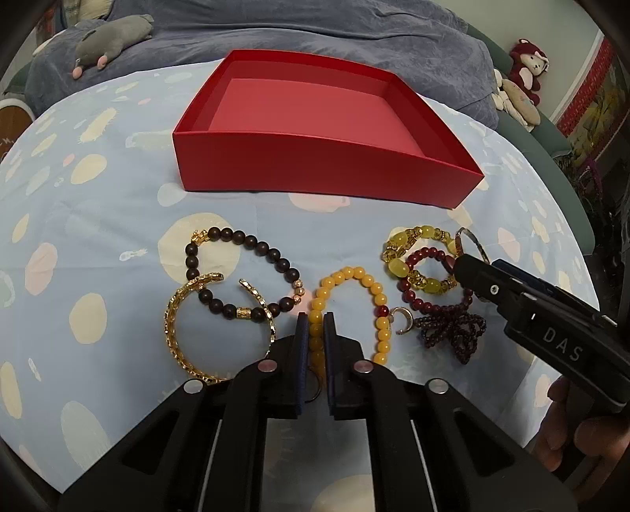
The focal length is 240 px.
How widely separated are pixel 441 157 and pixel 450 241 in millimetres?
100

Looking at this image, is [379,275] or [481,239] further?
[481,239]

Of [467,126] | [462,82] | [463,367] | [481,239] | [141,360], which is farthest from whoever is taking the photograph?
[462,82]

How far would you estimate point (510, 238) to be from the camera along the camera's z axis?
0.708 feet

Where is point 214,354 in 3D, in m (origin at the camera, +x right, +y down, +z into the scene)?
(-0.051, 0.050, 0.108)

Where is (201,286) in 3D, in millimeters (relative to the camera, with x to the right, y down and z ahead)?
(-63, 16, 122)

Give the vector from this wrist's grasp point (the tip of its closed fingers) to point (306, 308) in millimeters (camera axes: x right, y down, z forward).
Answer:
(-5, -6, 2)

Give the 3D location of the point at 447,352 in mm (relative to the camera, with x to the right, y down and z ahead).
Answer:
(88, 64, 135)

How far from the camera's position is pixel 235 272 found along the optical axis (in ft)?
0.435

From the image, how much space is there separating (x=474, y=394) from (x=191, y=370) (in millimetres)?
177

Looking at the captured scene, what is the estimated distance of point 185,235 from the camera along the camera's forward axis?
0.445 ft

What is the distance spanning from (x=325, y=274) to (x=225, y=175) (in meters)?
0.091

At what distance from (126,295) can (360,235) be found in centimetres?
15.7

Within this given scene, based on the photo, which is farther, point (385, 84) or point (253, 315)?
point (385, 84)

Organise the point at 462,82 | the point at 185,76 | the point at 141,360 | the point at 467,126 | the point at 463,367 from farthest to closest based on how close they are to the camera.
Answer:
the point at 462,82 → the point at 467,126 → the point at 185,76 → the point at 463,367 → the point at 141,360

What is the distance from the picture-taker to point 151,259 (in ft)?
0.403

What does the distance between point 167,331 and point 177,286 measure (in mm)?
27

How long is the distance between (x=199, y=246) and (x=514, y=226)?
34.3 cm

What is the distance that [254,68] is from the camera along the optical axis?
25.3 cm

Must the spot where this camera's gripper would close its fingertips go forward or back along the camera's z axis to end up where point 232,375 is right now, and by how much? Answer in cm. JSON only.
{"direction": "back", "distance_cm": 2.5}

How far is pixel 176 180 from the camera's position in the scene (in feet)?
0.505

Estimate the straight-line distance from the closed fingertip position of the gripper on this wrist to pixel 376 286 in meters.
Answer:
0.043

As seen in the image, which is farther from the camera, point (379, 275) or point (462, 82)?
point (462, 82)

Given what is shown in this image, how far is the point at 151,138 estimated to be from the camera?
172mm

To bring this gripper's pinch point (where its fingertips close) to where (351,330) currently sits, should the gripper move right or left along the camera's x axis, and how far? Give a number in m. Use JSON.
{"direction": "right", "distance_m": 0.020}

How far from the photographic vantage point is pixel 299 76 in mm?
275

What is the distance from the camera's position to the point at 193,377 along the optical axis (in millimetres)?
99
